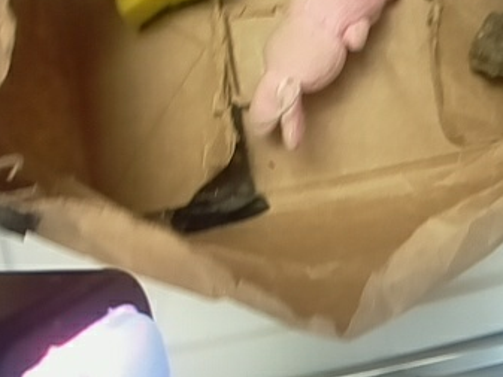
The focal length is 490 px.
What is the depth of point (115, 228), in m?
0.135
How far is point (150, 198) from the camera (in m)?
0.254
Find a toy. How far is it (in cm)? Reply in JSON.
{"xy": [336, 5], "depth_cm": 21.8}
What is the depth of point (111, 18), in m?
0.262
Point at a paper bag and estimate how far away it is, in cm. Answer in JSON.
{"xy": [94, 134], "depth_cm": 25.8}
